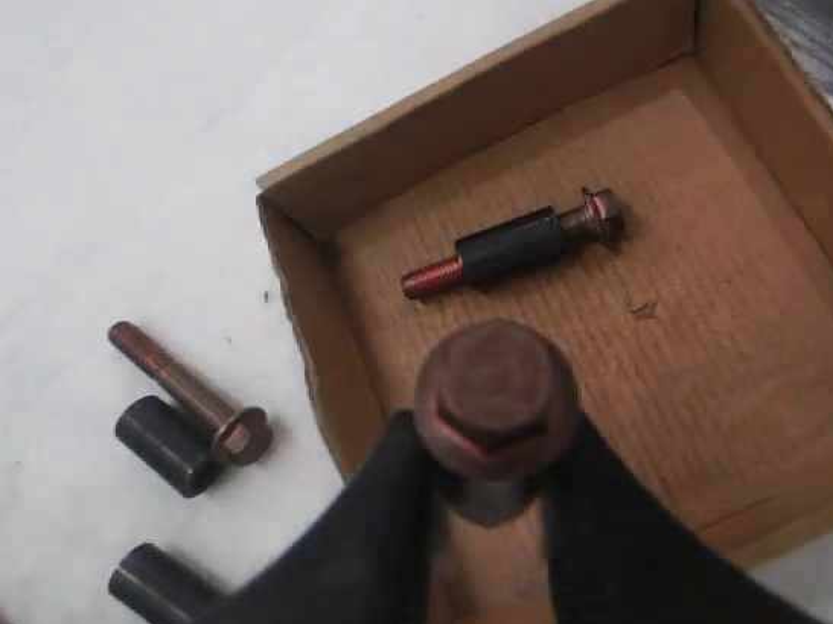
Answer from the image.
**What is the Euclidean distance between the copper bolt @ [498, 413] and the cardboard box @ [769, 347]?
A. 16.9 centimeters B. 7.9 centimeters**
A

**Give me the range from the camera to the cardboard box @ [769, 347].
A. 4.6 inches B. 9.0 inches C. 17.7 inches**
B

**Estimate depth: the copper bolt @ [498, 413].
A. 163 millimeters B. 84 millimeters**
B

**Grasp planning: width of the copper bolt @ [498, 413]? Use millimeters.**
19 millimeters

